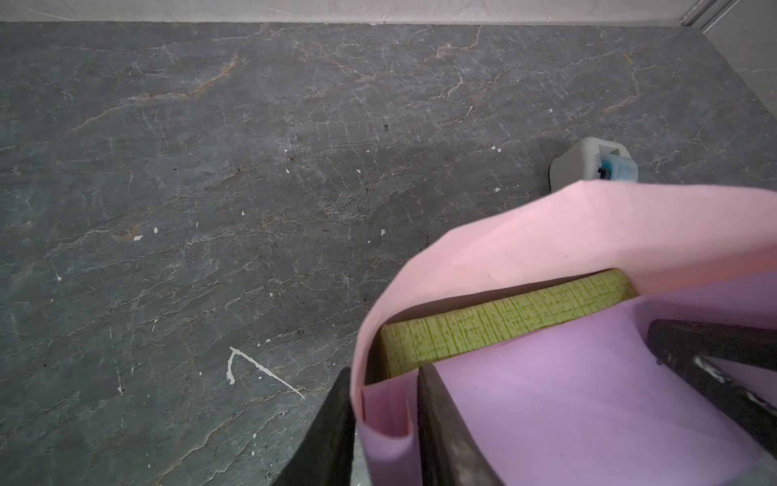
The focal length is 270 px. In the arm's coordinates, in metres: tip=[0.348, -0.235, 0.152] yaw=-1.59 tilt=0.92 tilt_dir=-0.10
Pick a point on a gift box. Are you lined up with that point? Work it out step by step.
Gift box: at (504, 324)
Going straight down, the gripper lands at: (383, 385)
Gap right in the picture ≈ 0.052 m
Gap up in the picture ≈ 0.021 m
Picture right, in the arm's axes = (cos(yaw), sin(yaw)) = (cos(-1.59), sin(-1.59)) = (-0.019, -1.000)
Picture up, in the arm's axes = (-sin(yaw), cos(yaw)) = (1.000, -0.019)
Move = gap right * picture right + gap up * picture up = 0.052 * (-0.019, -1.000) + 0.021 * (1.000, -0.019) = (0.020, -0.052) m
Goal = tip + move = (0.348, -0.235) + (0.020, -0.052) = (0.368, -0.287) m
Distance to move = sqrt(0.020^2 + (-0.052)^2) = 0.056 m
Lined up (within 0.02 m)? 0.056 >= 0.02, so no
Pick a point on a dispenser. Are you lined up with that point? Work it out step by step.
Dispenser: at (593, 164)
Going straight down, the gripper lands at: (383, 385)
Gap right in the picture ≈ 0.214 m
Gap up in the picture ≈ 0.173 m
Picture right, in the arm's axes = (cos(yaw), sin(yaw)) = (cos(-1.59), sin(-1.59)) = (-0.019, -1.000)
Picture up, in the arm's axes = (-sin(yaw), cos(yaw)) = (1.000, -0.019)
Move = gap right * picture right + gap up * picture up = 0.214 * (-0.019, -1.000) + 0.173 * (1.000, -0.019) = (0.169, -0.217) m
Goal = tip + move = (0.348, -0.235) + (0.169, -0.217) = (0.517, -0.452) m
Distance to move = sqrt(0.169^2 + (-0.217)^2) = 0.275 m
Lined up (within 0.02 m)? 0.275 >= 0.02, so no
